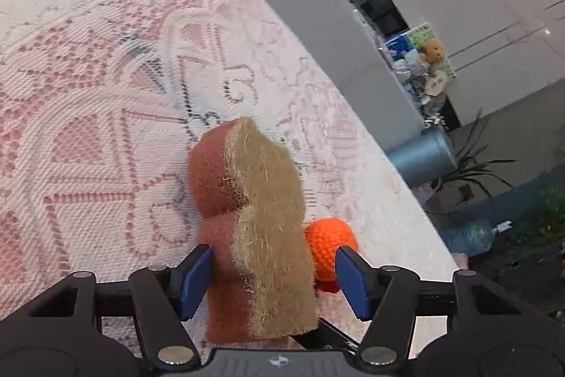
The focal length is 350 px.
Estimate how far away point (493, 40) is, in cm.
152.7
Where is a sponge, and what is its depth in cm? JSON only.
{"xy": [244, 181], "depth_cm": 16.1}
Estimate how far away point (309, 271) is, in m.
0.161
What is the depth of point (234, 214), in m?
0.154
